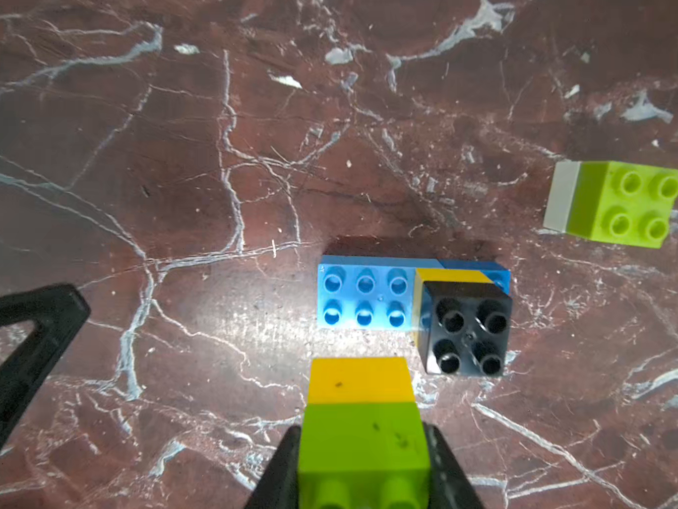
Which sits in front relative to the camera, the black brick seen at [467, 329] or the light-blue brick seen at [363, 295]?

Should be the black brick.

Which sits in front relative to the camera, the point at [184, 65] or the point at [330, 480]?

Should be the point at [330, 480].

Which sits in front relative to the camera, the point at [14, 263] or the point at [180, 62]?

Should be the point at [180, 62].

